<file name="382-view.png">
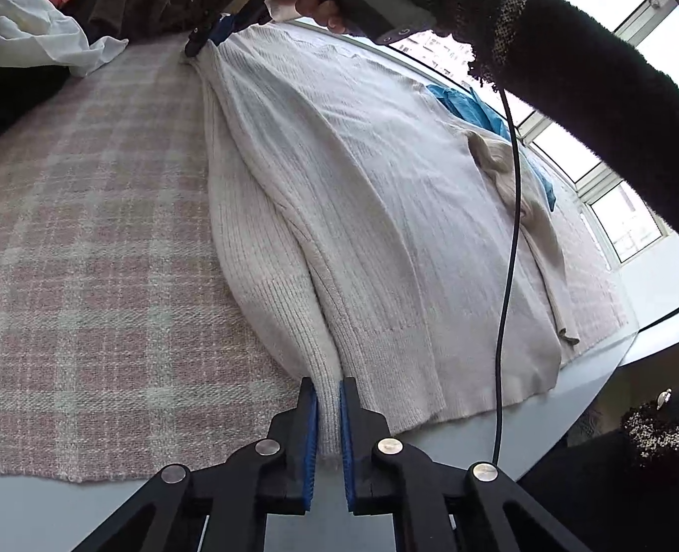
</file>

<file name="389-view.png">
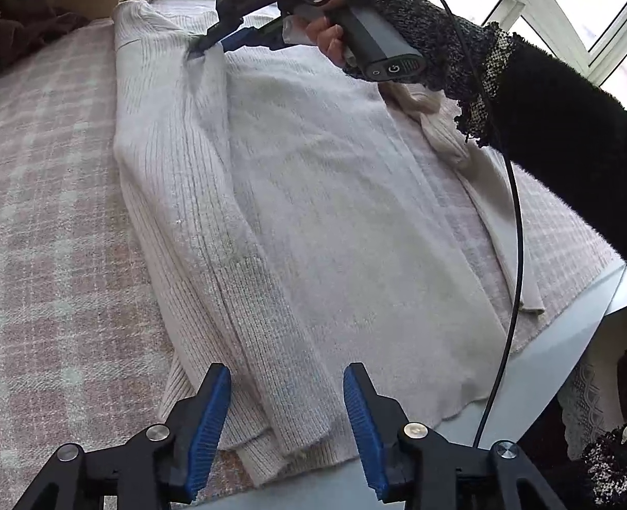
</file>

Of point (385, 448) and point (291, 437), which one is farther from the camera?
point (291, 437)
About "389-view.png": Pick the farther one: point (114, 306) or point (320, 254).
point (320, 254)
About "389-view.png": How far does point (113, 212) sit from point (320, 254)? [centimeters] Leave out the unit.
13.0
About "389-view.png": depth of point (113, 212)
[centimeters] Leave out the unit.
16.2
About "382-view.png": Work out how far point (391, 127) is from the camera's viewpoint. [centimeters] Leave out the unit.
31.0
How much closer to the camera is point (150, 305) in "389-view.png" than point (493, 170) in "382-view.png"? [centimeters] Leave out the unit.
26.9
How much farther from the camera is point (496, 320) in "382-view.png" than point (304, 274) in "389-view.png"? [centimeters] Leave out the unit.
4.4
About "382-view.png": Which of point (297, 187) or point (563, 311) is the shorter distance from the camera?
point (297, 187)
